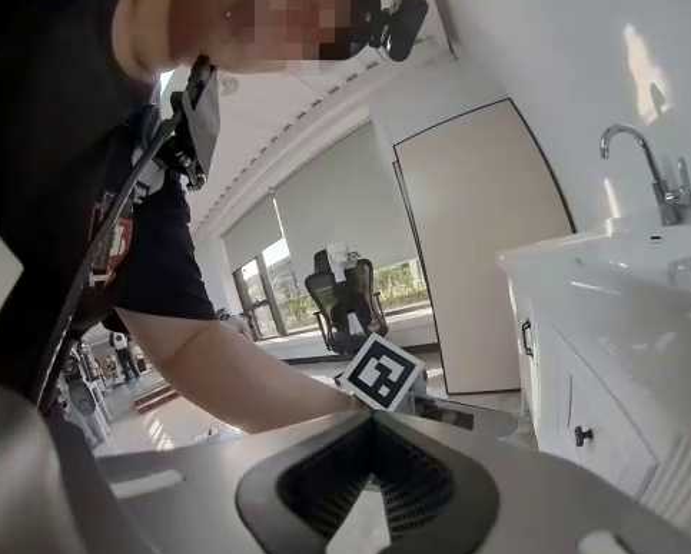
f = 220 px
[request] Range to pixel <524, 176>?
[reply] 98.2 cm
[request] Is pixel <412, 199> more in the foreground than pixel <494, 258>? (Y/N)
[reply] N
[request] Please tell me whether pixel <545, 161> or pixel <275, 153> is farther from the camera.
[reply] Pixel <275, 153>
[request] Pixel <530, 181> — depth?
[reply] 96.0 cm
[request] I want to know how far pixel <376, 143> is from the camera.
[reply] 223.2 cm
